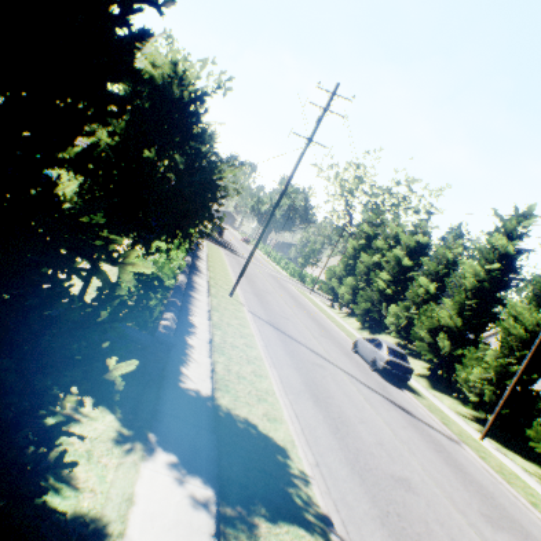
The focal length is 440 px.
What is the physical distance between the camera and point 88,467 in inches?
222

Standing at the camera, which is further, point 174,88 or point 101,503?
point 174,88

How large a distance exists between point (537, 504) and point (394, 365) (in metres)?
9.28

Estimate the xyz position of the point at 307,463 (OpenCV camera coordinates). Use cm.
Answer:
(74, 388, 870)

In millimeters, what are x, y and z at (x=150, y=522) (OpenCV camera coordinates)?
(-1428, 3005, 5120)

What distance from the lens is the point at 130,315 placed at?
3.26m

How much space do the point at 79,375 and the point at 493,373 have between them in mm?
22696

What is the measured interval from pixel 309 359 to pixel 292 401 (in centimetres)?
619

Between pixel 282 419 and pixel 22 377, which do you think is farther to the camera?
pixel 282 419

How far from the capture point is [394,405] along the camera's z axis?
1810cm

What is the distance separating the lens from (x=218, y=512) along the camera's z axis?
5.90 m

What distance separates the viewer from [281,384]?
43.4 feet

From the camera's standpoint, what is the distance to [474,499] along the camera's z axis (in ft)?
38.9

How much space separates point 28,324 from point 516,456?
23110 millimetres

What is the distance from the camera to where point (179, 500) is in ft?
18.9

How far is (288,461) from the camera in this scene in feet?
27.4

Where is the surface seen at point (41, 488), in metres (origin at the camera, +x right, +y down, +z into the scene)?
(-1.73, 1.65, 3.25)

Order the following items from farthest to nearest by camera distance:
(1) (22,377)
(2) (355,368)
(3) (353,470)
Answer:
1. (2) (355,368)
2. (3) (353,470)
3. (1) (22,377)

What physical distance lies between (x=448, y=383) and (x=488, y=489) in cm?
1489

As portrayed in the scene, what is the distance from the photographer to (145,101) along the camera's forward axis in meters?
8.61

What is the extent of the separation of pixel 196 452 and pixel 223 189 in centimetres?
504

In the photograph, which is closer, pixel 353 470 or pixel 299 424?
pixel 353 470

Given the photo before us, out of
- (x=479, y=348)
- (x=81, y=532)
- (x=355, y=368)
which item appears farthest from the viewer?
(x=479, y=348)
